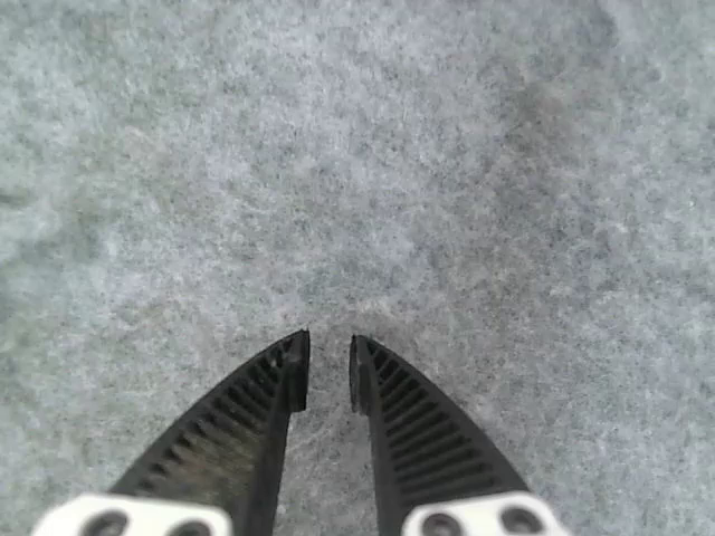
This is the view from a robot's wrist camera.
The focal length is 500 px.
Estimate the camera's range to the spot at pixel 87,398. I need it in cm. 12.5 cm
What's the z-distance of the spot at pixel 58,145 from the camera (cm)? 12.8 cm
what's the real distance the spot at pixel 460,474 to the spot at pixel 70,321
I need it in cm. 10.1 cm
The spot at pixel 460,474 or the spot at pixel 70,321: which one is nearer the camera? the spot at pixel 460,474
